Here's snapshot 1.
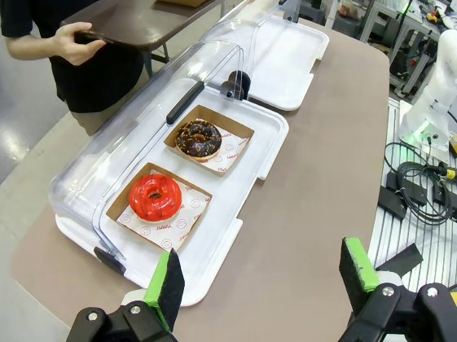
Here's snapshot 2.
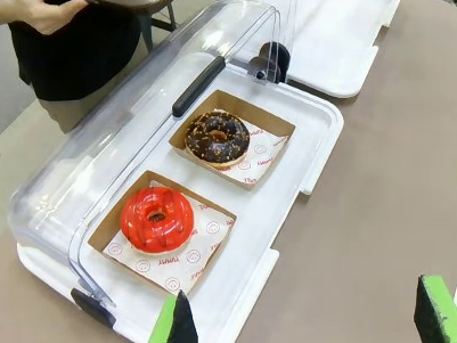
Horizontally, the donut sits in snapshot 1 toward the left.
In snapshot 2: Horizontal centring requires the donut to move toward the right.
